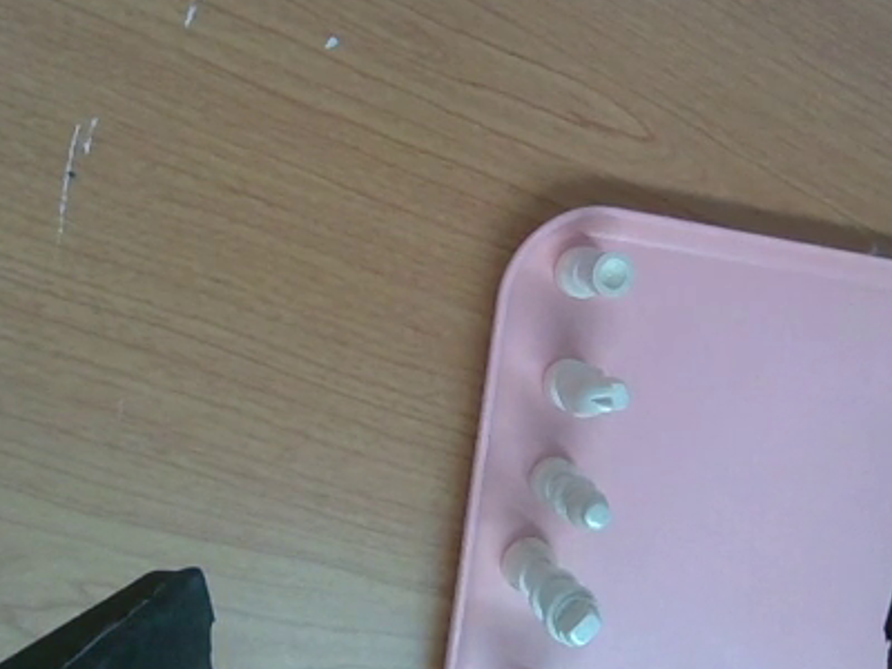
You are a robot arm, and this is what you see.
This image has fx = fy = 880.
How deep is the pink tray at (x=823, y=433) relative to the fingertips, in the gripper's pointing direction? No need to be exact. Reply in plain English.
The axial distance from the jaws to the pink tray at (x=823, y=433) is 20 cm.
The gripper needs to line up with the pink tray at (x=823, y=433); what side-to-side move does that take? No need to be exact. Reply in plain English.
In the left-right direction, the pink tray at (x=823, y=433) is displaced from the claw by 10 cm to the right.
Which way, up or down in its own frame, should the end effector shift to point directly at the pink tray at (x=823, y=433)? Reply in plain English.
In the tool frame, pointing straight at the pink tray at (x=823, y=433) requires the gripper to move down.
